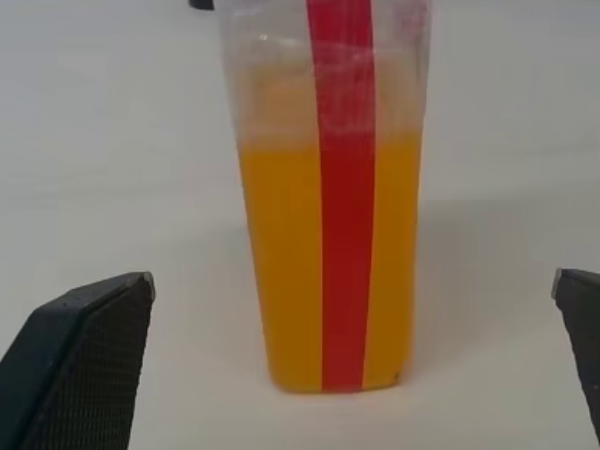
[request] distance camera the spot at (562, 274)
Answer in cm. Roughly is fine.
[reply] It's roughly 10 cm from the lens.
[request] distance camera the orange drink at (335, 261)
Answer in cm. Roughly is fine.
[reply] It's roughly 16 cm from the lens.
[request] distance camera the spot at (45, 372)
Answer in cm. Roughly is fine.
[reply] It's roughly 7 cm from the lens.
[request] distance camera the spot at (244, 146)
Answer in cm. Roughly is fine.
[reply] It's roughly 15 cm from the lens.
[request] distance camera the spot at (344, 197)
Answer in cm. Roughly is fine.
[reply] It's roughly 15 cm from the lens.
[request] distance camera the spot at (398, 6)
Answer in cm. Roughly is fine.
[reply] It's roughly 13 cm from the lens.
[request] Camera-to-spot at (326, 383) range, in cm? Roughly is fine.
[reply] 17 cm, roughly.
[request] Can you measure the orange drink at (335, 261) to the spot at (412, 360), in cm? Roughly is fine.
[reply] 5 cm or so.
